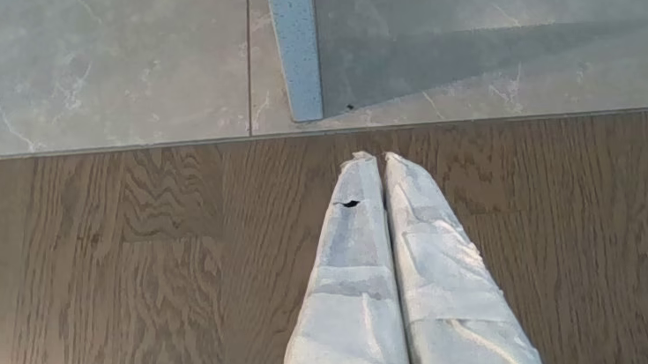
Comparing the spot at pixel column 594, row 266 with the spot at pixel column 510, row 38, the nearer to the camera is the spot at pixel column 594, row 266.
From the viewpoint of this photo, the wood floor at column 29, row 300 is 0.715 meters away.
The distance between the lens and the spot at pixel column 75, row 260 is 0.732 meters.
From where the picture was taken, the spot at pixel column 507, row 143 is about 0.775 meters away.
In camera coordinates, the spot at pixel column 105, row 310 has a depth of 0.707 meters.
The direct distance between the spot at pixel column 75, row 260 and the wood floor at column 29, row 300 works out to 0.073 meters.
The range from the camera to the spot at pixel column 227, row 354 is 0.683 meters.
